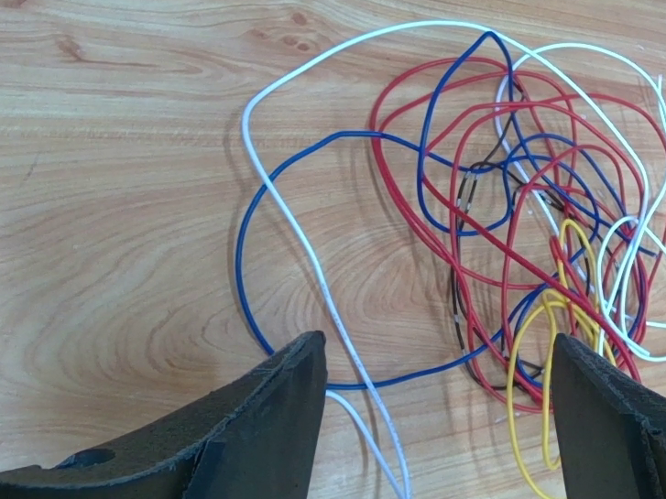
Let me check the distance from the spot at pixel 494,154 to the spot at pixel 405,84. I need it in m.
0.049 m

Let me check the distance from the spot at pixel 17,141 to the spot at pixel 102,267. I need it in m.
0.042 m

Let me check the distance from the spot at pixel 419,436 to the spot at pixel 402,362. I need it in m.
0.027 m

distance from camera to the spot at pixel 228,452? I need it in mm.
84 mm

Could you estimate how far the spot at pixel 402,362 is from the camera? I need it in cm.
21.5 cm

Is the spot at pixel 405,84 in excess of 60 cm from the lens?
No

